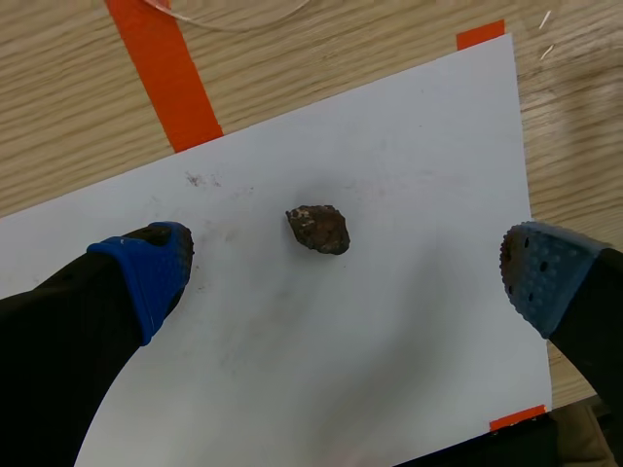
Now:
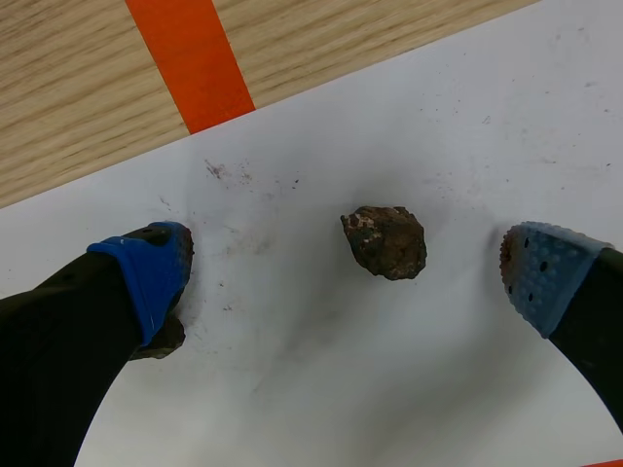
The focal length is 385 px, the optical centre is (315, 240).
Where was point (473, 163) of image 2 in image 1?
[377, 173]
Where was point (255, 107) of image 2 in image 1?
[223, 134]
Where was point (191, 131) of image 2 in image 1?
[175, 151]
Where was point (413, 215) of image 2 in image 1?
[338, 210]
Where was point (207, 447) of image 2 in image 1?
[180, 421]
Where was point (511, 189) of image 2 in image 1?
[405, 191]
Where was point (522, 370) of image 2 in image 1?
[431, 333]
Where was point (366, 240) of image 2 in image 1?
[303, 225]
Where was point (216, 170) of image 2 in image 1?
[194, 179]
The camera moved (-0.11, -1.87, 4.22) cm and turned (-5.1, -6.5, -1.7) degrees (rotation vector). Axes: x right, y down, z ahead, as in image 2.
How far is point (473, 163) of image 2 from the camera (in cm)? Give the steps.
In image 1: (377, 173)
Lens distortion: small
Without the rotation = (377, 173) rotated by (5.1, 6.5, 1.7) degrees = (427, 137)
Parallax in x = 427 - 473 = -46 px
Pixels from centre = 427 - 315 = 112 px
Depth = (focal length * move right - pixels from centre * move ahead) / parallax = (385 * (-0.11) - 112 * 4.22) / (-46) = (-42.35 - 472.64) / (-46) = -514.99 / (-46) = 11.2 cm
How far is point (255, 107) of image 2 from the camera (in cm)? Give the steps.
In image 1: (223, 134)
Lens distortion: small
Without the rotation = (223, 134) rotated by (5.1, 6.5, 1.7) degrees = (270, 97)
Parallax in x = 270 - 255 = 15 px
Pixels from centre = 270 - 315 = -45 px
Depth = (focal length * move right - pixels from centre * move ahead) / parallax = (385 * (-0.11) - (-45) * 4.22) / 15 = (-42.35 - (-189.9)) / 15 = 147.55 / 15 = 9.8 cm
